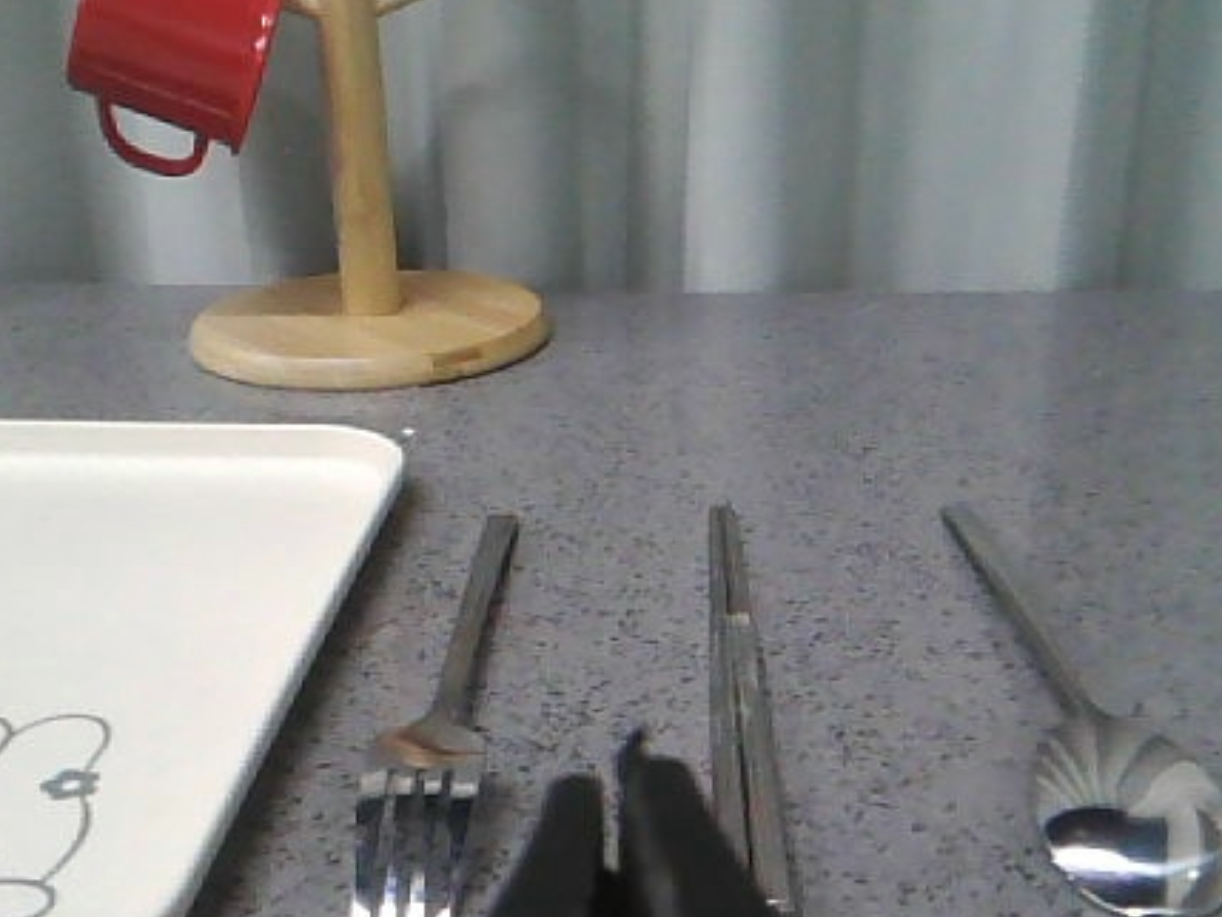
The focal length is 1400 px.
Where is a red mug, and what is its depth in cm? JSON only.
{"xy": [178, 21], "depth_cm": 50.1}
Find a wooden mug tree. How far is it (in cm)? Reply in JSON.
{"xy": [380, 323], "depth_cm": 57.3}
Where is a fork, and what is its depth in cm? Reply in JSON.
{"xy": [423, 764], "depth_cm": 27.7}
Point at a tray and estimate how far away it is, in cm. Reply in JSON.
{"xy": [7, 650], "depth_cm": 34.8}
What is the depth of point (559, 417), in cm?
50.4
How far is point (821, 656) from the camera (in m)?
0.345
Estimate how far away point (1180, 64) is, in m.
0.622
